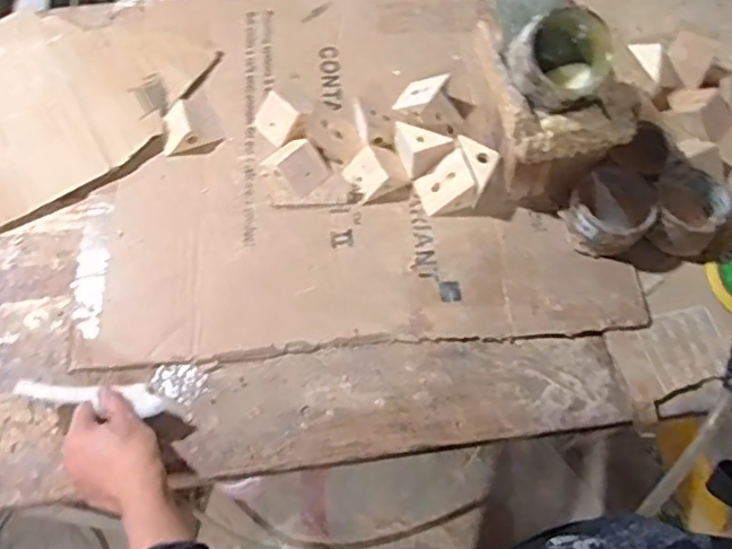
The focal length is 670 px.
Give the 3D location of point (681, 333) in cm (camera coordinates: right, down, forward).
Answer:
(31.7, 5.7, 69.4)

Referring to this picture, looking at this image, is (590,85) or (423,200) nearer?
(590,85)

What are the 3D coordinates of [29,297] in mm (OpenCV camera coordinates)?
(-361, 22, 715)

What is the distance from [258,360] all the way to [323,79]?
364 millimetres

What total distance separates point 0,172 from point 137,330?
10.63 inches

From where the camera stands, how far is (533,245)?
72.9 centimetres

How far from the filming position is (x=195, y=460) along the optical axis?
0.645 m

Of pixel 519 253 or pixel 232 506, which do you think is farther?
pixel 232 506

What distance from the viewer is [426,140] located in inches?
28.61

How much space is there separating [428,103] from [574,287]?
0.864 ft

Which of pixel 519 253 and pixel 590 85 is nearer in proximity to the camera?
pixel 590 85

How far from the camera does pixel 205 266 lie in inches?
28.38

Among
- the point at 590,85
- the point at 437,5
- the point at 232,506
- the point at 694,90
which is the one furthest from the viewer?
the point at 232,506

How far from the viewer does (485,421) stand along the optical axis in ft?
2.174

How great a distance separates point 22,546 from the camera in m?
1.368

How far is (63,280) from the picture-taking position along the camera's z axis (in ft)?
2.377

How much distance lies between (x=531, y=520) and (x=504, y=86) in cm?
103.6

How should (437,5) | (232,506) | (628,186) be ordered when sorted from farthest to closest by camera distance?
(232,506), (437,5), (628,186)

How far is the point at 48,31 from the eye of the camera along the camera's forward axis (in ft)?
2.803

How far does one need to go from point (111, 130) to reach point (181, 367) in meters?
0.308

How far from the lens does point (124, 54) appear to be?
2.752 feet

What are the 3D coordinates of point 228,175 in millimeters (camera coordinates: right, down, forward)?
(-160, -117, 767)

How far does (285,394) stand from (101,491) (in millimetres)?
183
